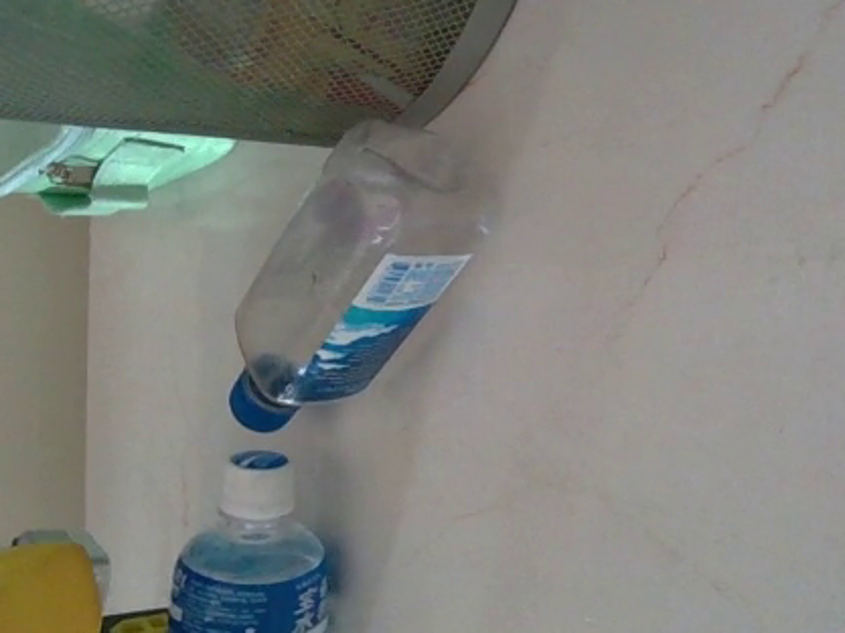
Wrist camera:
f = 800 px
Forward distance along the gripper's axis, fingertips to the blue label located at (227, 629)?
Close to 6.1 inches.
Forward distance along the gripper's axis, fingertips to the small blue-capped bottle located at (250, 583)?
Close to 6.5 inches.
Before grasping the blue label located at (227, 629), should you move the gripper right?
No.
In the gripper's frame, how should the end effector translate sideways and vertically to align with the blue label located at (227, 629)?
The gripper should go 4.1 inches left and 7.5 inches down.
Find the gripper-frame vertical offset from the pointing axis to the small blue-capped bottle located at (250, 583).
It's 6.9 inches down.
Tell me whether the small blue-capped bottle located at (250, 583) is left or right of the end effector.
I'm going with left.
